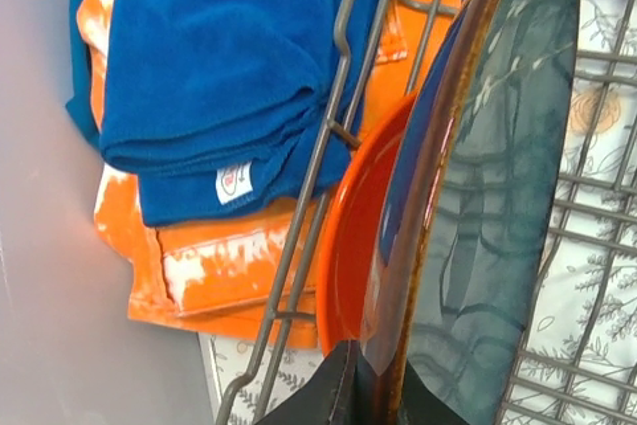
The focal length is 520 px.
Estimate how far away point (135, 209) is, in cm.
33.8
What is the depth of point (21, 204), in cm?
31.7
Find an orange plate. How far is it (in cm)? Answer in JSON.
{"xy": [351, 224], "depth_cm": 19.3}
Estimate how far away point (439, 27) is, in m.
0.283
